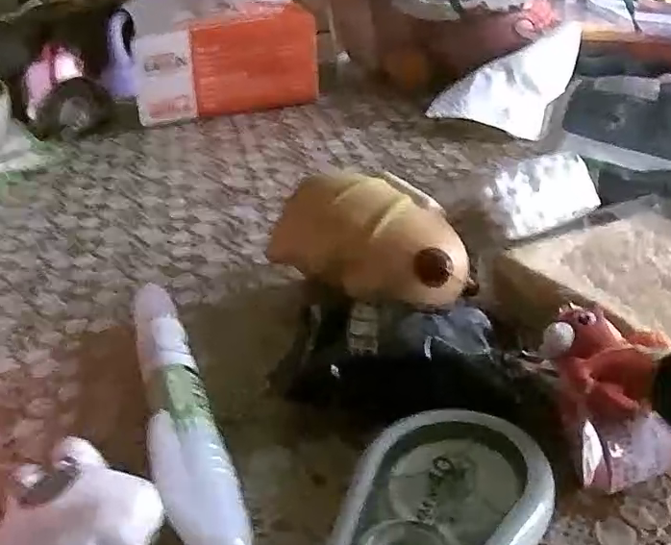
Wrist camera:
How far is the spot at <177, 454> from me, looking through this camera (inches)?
roughly 7.3 inches

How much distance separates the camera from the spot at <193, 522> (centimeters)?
roughly 16.6 centimeters

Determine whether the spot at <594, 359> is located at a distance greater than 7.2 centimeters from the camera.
yes

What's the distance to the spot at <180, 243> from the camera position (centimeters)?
roughly 33.6 centimeters

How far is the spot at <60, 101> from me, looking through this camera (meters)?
roughly 0.513 meters

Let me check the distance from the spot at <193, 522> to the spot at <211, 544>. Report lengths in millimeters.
roughly 7 millimeters

